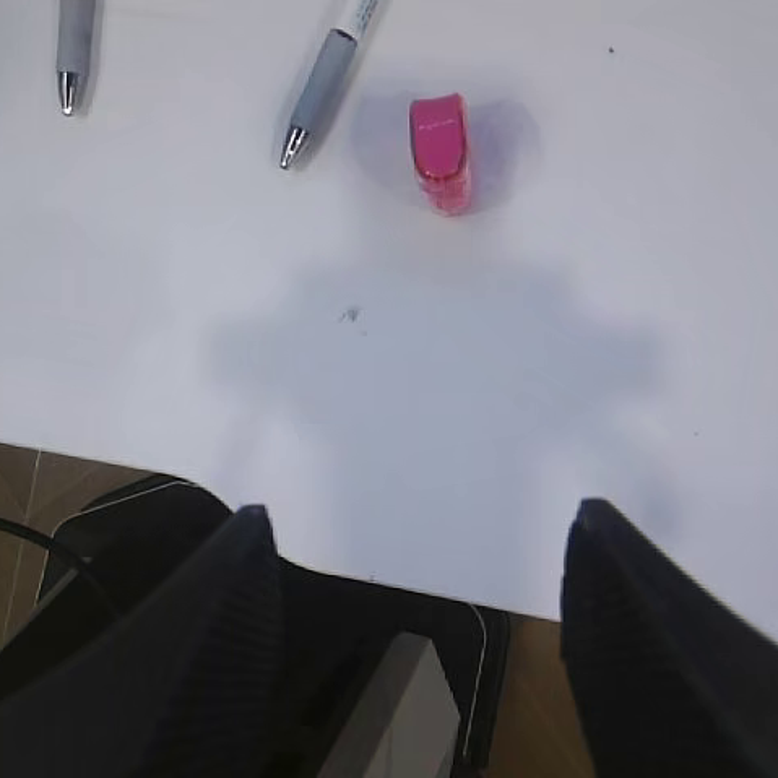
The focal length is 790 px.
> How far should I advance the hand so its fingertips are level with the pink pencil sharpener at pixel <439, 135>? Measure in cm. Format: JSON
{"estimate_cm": 17.9}
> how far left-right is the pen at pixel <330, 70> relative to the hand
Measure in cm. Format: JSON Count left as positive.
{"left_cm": 2.8}
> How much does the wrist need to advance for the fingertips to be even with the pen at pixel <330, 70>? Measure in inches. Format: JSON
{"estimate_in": 8.8}
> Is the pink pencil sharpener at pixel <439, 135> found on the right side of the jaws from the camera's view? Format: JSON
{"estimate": true}
